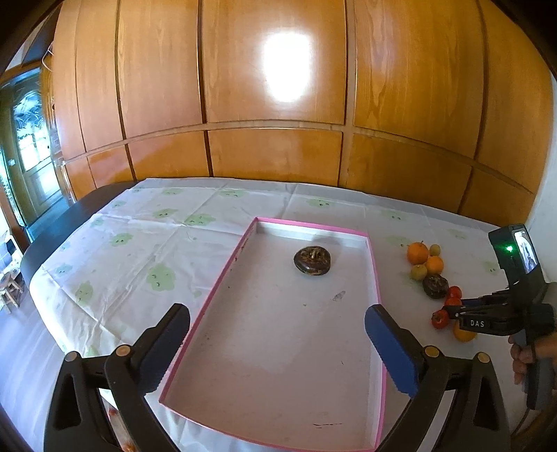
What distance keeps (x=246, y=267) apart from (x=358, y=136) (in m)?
0.406

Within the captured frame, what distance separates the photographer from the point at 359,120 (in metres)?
0.417

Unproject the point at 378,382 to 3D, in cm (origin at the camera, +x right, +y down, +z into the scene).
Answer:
(9.5, 13.1, 15.1)

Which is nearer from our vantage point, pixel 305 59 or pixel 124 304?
pixel 124 304

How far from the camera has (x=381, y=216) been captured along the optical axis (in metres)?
0.415

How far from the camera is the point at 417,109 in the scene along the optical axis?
348mm

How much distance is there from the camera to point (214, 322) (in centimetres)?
22.4

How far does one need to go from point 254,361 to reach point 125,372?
163mm

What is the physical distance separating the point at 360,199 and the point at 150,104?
69.0 centimetres

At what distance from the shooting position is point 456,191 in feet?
1.407

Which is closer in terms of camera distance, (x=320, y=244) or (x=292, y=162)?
(x=320, y=244)

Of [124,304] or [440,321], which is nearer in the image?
[440,321]

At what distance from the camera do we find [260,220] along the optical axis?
0.348 meters

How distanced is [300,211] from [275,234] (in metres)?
0.097

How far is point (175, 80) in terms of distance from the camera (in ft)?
1.415

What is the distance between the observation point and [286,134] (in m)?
0.487

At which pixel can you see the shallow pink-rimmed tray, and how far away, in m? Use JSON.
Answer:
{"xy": [371, 276], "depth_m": 0.262}

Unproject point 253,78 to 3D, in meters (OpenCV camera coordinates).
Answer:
(-0.056, -0.403, 0.409)
